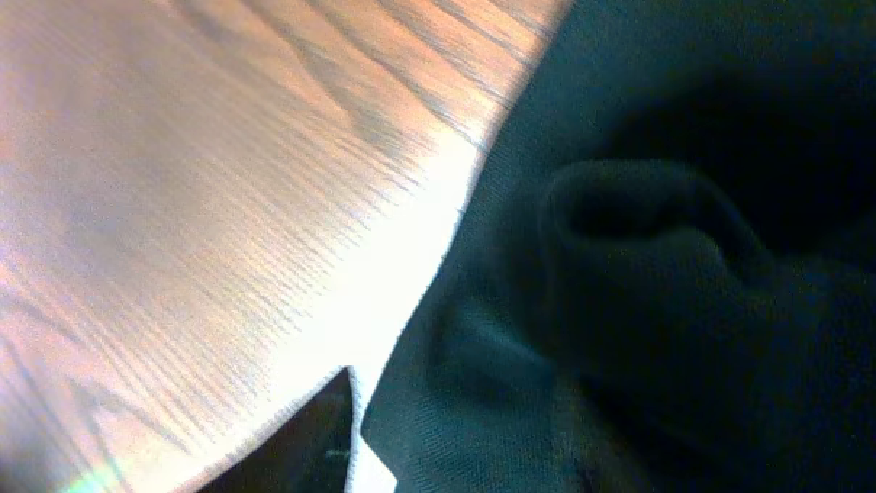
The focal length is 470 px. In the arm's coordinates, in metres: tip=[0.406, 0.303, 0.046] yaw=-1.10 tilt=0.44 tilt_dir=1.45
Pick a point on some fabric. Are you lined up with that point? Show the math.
Fabric: at (664, 338)
Spot straight below the gripper: (516, 325)
Offset right in the image ≈ 0.039 m
Offset up in the image ≈ 0.010 m (measured parallel to the ground, though from here the point appears below the landing spot)
Image right, in the arm's axes = (cos(yaw), sin(yaw)) = (cos(-1.10), sin(-1.10)) = (0.454, -0.891)
Image up, in the arm's axes = (-sin(yaw), cos(yaw)) = (0.891, 0.454)
Move = offset right * image right + offset up * image up = 0.039 * (0.454, -0.891) + 0.010 * (0.891, 0.454) = (0.027, -0.030) m
New position = tip + move = (0.406, 0.303) + (0.027, -0.030) = (0.433, 0.273) m
Length of the move = sqrt(0.027^2 + (-0.030)^2) = 0.040 m
Lined up (within 0.02 m)? 0.040 >= 0.02, so no
